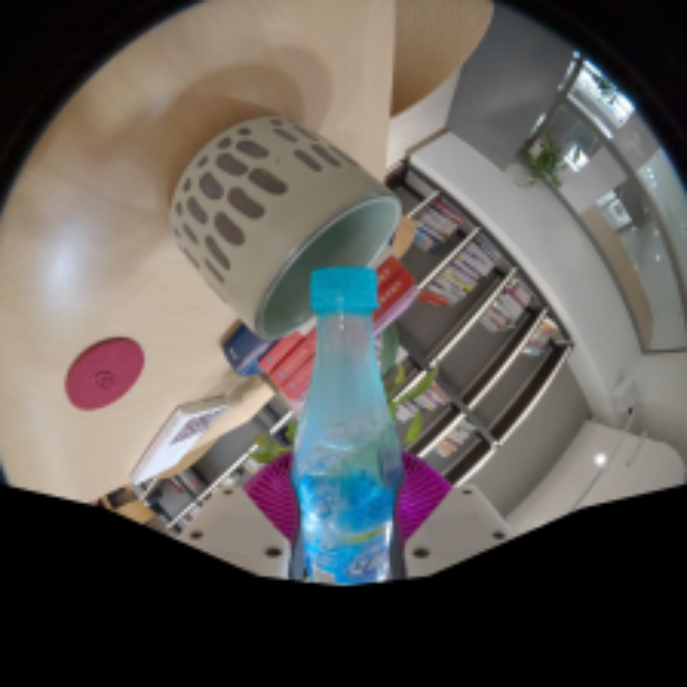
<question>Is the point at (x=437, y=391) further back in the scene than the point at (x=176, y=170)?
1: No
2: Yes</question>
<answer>2</answer>
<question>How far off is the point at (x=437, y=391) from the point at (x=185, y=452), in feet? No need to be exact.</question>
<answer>5 feet</answer>
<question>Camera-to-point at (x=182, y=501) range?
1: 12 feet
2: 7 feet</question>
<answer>2</answer>
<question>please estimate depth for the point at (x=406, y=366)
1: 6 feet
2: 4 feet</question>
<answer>1</answer>
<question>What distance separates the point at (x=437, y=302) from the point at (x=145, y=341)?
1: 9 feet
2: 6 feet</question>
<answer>2</answer>
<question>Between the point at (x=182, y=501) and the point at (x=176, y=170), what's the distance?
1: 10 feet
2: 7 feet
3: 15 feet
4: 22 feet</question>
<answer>1</answer>
